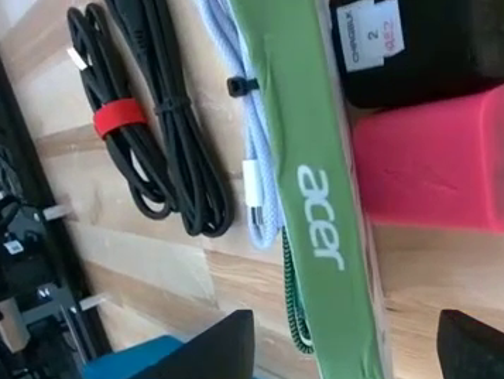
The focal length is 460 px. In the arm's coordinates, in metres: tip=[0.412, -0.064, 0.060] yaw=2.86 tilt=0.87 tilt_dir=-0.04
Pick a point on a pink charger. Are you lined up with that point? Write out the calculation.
Pink charger: at (451, 154)
Going straight down, the gripper lands at: (350, 331)
Gap right in the picture ≈ 0.002 m
Gap up in the picture ≈ 0.037 m
Picture right, in the arm's axes = (cos(yaw), sin(yaw)) = (cos(2.86), sin(2.86)) = (-0.961, 0.278)
Picture up, in the arm's axes = (-sin(yaw), cos(yaw)) = (-0.278, -0.961)
Move = gap right × picture right + gap up × picture up = 0.002 × (-0.961, 0.278) + 0.037 × (-0.278, -0.961) = (-0.012, -0.035) m
Target = tip + move = (0.412, -0.064) + (-0.012, -0.035) = (0.400, -0.099) m
Length of the move = √((-0.012)² + (-0.035)²) = 0.037 m
Lined up (within 0.02 m)? 0.037 ≥ 0.02, so no
